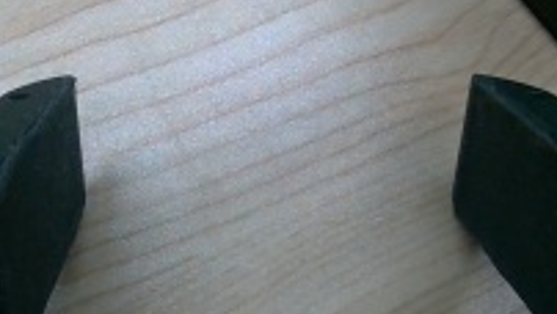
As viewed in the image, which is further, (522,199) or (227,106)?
(227,106)

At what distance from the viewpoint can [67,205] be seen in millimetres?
84

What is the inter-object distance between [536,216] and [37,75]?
88 millimetres

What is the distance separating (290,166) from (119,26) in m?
0.04

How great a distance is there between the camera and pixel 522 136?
3.20 inches

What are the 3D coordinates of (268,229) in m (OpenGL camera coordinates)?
(-0.002, -0.012, -0.102)

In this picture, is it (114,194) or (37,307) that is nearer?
(37,307)

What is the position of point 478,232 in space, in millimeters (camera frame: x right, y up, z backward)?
(32, -12, -99)

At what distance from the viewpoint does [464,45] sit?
0.394ft

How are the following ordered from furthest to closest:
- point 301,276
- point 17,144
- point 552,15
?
1. point 552,15
2. point 301,276
3. point 17,144

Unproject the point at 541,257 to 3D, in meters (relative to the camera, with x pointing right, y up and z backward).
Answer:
(0.033, -0.013, -0.079)

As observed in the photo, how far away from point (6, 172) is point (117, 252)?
0.04 metres

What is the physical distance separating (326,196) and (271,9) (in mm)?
41

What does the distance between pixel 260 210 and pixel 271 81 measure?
2.6 centimetres

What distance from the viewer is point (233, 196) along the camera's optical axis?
0.10m

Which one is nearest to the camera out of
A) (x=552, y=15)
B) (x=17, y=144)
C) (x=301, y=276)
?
(x=17, y=144)

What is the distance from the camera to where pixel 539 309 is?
8.0 cm

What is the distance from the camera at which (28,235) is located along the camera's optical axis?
0.233 ft

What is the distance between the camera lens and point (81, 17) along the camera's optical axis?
11.6 centimetres

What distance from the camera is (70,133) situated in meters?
0.09

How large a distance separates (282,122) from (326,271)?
0.092 feet

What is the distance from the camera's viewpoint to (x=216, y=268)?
99 millimetres

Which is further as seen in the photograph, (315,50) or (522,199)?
(315,50)
